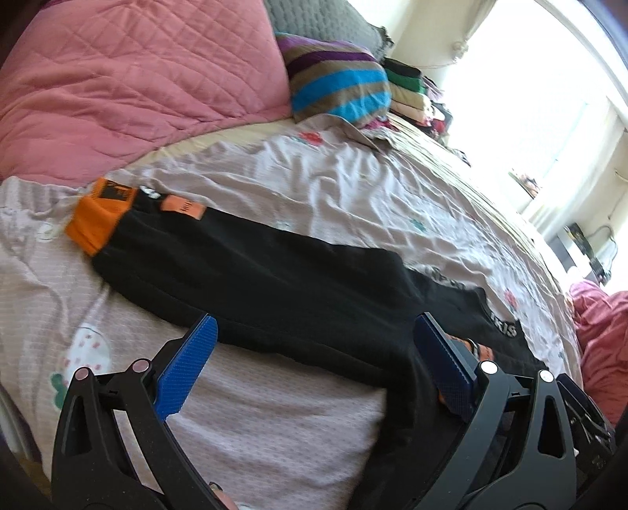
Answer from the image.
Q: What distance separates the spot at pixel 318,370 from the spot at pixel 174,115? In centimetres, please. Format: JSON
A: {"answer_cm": 40.2}
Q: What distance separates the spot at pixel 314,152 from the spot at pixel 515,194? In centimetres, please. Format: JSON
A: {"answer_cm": 290.7}
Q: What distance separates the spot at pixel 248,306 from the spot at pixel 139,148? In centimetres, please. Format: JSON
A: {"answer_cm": 28.1}
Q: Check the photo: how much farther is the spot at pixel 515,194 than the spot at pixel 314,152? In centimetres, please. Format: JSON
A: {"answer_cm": 161.5}
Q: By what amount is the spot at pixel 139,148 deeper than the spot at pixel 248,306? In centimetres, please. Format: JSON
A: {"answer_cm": 8.2}
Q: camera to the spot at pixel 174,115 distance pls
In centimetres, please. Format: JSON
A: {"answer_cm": 29.5}
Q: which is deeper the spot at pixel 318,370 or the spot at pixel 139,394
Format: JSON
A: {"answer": "spot at pixel 318,370"}
